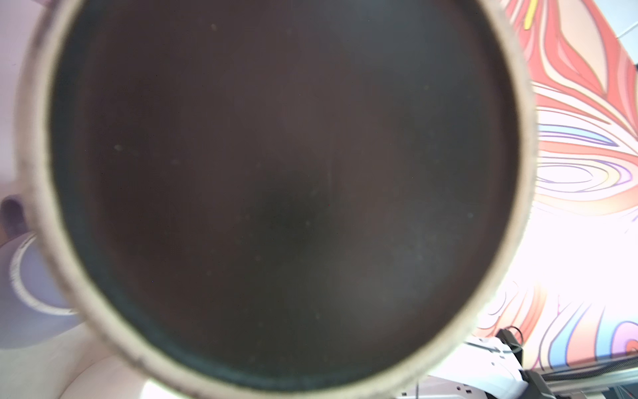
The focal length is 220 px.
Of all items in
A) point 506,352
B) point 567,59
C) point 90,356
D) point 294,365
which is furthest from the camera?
point 567,59

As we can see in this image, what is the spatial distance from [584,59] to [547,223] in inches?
15.04

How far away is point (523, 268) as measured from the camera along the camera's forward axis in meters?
0.590

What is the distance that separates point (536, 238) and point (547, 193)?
111 mm

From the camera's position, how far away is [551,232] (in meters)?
0.568

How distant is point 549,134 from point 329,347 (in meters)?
0.781

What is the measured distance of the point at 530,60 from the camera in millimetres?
574

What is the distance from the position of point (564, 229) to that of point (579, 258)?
0.240 ft

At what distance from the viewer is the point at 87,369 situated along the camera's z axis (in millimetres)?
223

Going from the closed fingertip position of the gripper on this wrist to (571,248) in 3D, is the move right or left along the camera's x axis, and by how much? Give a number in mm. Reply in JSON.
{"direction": "right", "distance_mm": 626}

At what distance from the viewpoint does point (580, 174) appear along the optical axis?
1.793ft

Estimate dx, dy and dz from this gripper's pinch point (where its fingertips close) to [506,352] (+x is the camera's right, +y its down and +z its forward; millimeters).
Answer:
(304, 188, 270)

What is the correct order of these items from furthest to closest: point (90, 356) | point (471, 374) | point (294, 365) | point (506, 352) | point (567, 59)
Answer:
1. point (567, 59)
2. point (506, 352)
3. point (471, 374)
4. point (90, 356)
5. point (294, 365)

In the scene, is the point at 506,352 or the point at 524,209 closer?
the point at 524,209

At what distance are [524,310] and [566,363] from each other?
150 mm

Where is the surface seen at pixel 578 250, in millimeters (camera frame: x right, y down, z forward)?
(639, 128, 554)

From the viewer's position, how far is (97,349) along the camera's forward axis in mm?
235

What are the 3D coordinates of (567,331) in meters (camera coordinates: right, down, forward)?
(0.628, 0.324, 0.570)

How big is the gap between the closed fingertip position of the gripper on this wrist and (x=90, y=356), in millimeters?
289

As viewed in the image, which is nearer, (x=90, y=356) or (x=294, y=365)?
(x=294, y=365)

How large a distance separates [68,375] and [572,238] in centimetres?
93.3

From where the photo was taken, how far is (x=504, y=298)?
0.607 metres

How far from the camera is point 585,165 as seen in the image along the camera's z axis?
1.781 feet

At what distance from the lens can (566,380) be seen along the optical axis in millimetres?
558

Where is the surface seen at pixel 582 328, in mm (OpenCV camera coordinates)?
(656, 312, 560)

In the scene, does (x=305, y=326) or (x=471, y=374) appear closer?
(x=305, y=326)

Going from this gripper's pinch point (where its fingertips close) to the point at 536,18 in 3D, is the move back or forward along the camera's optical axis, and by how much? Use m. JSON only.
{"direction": "forward", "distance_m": 0.476}
